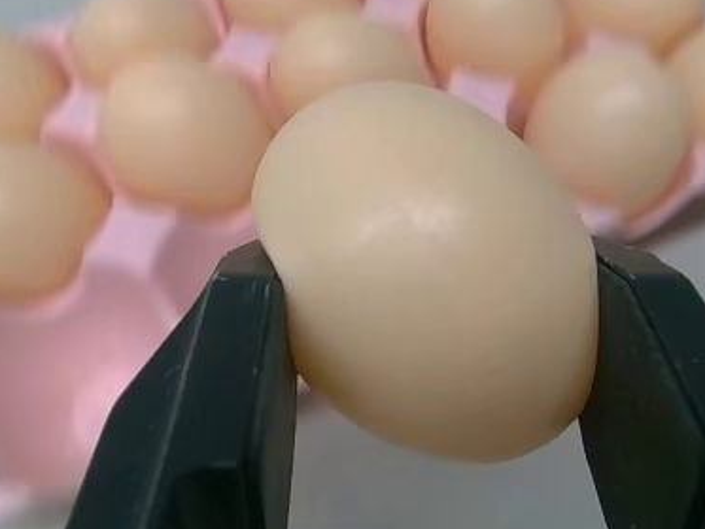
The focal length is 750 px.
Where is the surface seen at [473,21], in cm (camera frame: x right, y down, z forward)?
(3.2, -6.5, 19.5)

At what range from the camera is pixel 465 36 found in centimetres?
19.6

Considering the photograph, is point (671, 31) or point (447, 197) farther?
point (671, 31)

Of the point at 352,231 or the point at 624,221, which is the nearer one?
the point at 352,231

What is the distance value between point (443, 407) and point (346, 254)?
0.020 meters

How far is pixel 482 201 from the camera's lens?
0.279ft

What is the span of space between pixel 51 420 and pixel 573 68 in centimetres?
14.7

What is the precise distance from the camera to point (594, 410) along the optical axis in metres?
0.086

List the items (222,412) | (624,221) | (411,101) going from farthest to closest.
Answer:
1. (624,221)
2. (411,101)
3. (222,412)

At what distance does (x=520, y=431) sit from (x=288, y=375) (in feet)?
0.088

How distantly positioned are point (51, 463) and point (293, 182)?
9.8 cm

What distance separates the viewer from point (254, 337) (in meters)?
0.074

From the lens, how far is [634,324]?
78 millimetres

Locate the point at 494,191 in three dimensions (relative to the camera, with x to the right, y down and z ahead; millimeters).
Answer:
(16, -8, 86)

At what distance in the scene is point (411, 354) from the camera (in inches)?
3.23

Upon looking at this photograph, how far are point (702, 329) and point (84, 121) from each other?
6.23 inches

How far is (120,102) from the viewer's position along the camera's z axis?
172 mm

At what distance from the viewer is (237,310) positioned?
7.8cm

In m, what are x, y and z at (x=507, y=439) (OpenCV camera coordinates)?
(0.018, 0.020, 0.086)

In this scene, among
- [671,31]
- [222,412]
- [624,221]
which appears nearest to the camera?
[222,412]

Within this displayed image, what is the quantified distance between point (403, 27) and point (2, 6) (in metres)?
0.156

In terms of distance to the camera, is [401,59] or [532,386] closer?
[532,386]

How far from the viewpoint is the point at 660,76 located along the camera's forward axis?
0.178 m
